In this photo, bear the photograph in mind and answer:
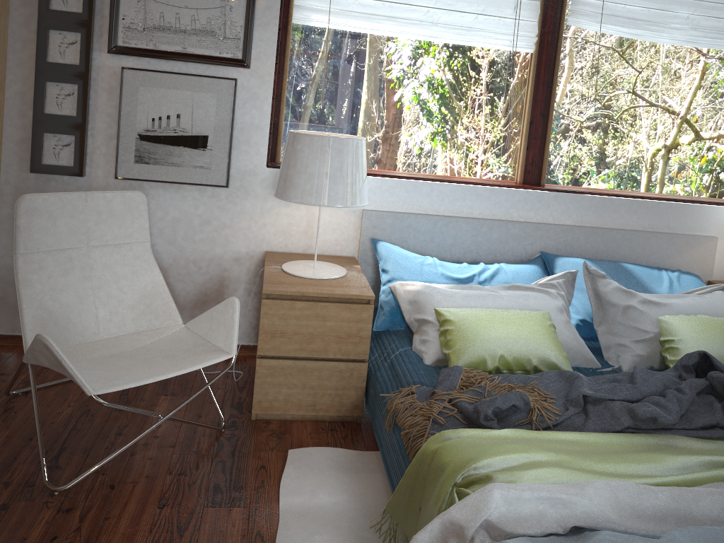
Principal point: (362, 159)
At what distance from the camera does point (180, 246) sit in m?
2.87

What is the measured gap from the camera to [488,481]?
1.44m

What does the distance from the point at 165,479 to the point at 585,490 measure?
1273mm

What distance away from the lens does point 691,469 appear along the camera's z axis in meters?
1.62

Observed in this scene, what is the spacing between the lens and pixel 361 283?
2.52 metres

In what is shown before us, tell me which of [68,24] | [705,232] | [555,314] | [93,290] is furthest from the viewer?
[705,232]

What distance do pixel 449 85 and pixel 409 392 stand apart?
5.27ft

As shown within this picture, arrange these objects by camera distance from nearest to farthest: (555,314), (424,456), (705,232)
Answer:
(424,456)
(555,314)
(705,232)

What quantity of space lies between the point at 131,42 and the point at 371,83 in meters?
1.13

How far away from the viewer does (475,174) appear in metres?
3.18

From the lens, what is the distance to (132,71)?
273 centimetres

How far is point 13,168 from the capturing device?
2.74 meters

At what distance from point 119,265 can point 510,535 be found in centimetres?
173

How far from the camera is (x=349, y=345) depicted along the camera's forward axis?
93.1 inches

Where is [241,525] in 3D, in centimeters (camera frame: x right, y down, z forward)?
(-35, 105, 177)

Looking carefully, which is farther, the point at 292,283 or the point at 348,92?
the point at 348,92

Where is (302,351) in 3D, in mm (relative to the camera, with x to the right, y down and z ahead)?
(-224, 726, 2341)

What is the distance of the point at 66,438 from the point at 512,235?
81.7 inches

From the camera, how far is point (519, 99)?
3.17m

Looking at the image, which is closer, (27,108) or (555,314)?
(555,314)

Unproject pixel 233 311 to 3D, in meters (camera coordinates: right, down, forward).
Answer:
(-0.47, 0.55, 2.25)

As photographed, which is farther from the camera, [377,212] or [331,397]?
[377,212]

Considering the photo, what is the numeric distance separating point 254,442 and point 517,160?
1.85 m
